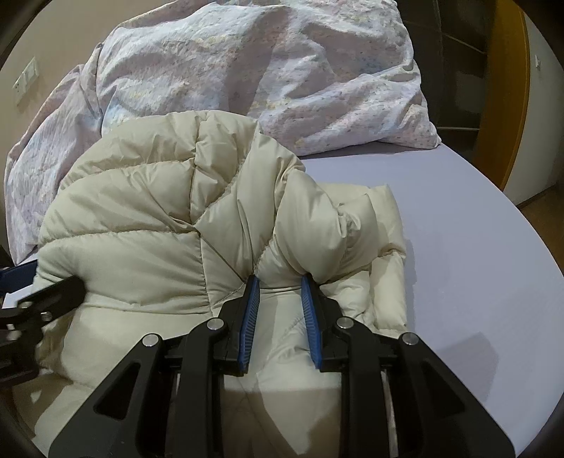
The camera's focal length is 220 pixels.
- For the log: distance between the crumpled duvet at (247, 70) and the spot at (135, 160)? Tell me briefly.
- Just about 21.8 cm.
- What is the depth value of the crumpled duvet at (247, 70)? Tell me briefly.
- 23.2 cm, roughly.
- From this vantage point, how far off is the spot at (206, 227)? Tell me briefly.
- Close to 10.5 cm.
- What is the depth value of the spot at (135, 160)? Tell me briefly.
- The camera is 10.1 cm from the spot at (135, 160).
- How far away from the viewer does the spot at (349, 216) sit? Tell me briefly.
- Approximately 9.3 cm.
